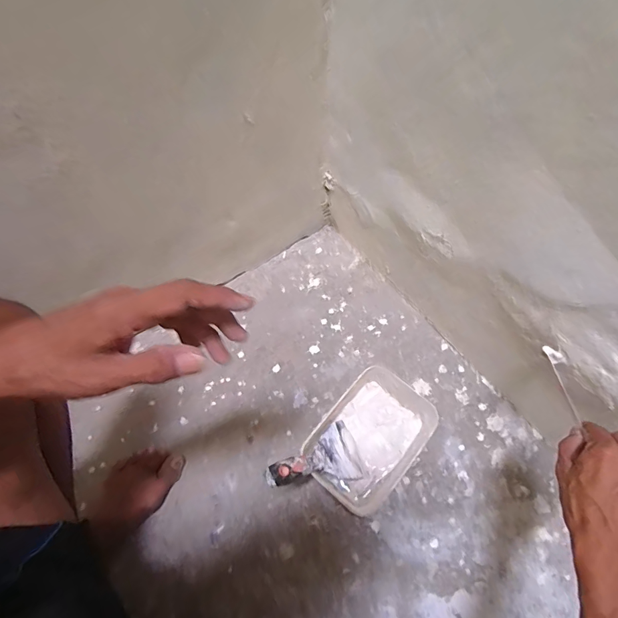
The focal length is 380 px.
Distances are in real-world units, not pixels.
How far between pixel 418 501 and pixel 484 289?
0.350 metres

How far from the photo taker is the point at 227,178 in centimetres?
57.8

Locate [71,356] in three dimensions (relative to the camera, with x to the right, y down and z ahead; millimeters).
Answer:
(-137, 27, 220)

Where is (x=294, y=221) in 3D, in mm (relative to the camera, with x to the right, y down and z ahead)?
(-27, -163, 714)

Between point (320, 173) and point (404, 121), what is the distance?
0.215m

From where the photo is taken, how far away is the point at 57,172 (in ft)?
1.387

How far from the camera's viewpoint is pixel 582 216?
0.357 meters

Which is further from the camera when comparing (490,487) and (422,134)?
(490,487)

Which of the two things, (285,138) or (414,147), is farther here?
(285,138)

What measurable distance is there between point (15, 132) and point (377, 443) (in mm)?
623

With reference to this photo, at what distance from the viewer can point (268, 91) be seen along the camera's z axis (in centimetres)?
50.2

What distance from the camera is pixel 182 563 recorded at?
1.870ft

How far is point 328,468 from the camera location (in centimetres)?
55.9

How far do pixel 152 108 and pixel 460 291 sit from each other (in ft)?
1.540

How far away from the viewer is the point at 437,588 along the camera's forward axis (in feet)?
1.821

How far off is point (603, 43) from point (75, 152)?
0.487 metres

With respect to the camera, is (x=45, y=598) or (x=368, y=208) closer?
(x=45, y=598)

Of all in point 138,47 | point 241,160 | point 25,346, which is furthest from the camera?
point 241,160

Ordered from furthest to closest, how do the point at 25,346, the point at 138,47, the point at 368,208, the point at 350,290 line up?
the point at 350,290 → the point at 368,208 → the point at 138,47 → the point at 25,346

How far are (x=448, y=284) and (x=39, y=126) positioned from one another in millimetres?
546

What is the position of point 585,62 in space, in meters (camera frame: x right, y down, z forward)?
(0.209, -0.186, 0.289)

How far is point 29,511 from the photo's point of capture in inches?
14.68

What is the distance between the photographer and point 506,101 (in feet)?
1.161
